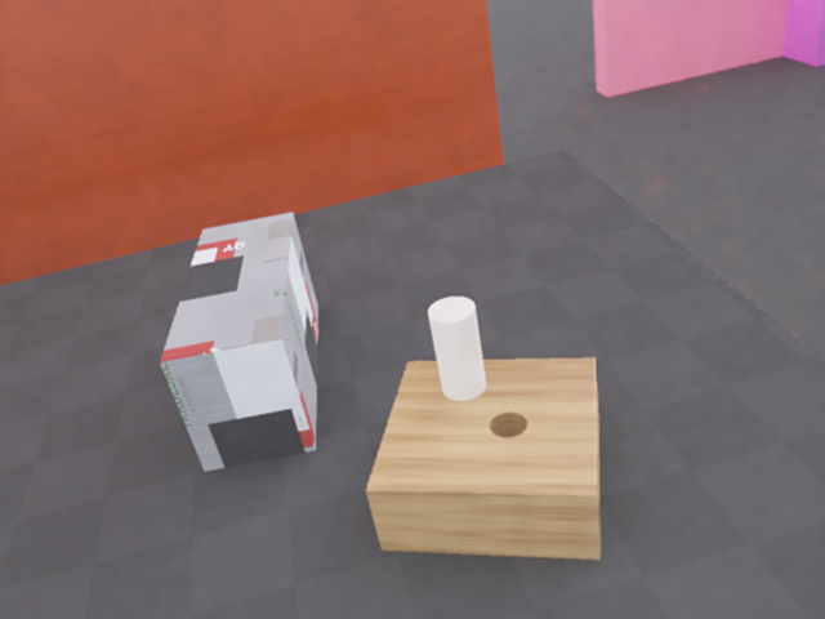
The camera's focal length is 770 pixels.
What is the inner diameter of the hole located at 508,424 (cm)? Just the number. 1.4
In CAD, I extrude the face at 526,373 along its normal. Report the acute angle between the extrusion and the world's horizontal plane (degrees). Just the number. 90
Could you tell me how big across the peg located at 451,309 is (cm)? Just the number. 1.7
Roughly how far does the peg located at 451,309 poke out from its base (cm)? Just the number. 3.6
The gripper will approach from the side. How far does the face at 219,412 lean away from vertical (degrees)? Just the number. 0
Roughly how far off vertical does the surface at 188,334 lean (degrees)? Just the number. 90
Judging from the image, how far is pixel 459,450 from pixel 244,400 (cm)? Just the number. 9.5
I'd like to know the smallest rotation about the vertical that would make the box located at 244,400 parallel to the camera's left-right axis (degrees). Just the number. 84
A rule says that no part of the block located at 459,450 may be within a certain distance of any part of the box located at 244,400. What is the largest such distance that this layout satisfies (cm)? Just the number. 4.1
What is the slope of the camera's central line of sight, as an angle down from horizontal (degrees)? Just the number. 31
